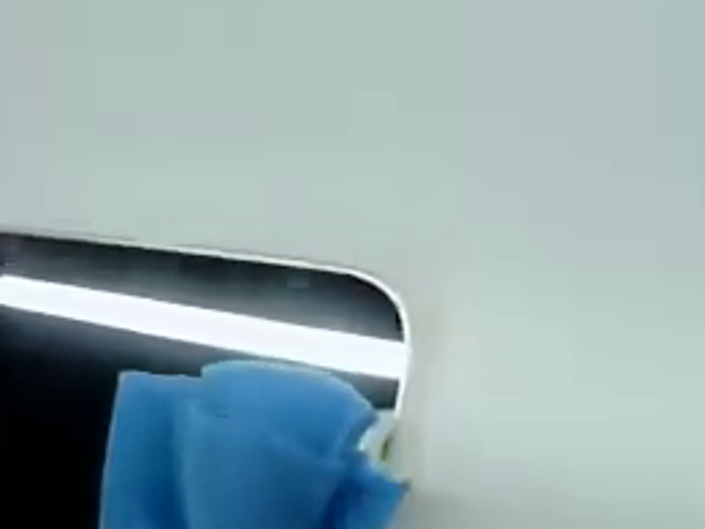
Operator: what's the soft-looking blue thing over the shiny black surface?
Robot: A cloth
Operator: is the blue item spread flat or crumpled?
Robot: It's crumpled and bunched up.
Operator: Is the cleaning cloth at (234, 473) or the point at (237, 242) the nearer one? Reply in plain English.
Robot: Of the cleaning cloth at (234, 473) and the point at (237, 242), the one in front from the camera's view is the cleaning cloth at (234, 473).
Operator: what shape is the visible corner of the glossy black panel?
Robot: The corner is rounded.
